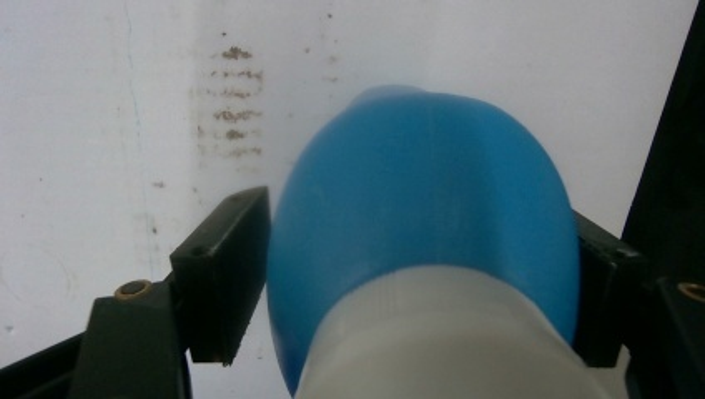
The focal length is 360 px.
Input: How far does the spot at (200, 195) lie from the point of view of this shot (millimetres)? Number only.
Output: 226
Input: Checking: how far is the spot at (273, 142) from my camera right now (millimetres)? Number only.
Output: 214
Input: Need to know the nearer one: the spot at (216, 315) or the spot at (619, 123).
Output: spot at (216, 315)
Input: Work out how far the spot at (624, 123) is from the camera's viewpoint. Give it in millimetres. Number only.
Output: 200
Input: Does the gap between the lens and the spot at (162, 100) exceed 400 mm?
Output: No.
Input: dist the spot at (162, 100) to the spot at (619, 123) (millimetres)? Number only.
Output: 262
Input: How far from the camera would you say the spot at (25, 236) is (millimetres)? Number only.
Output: 242
